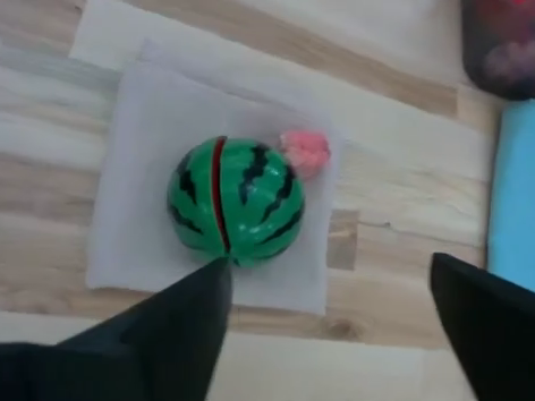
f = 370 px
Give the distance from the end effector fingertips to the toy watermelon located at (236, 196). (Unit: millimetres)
56 millimetres
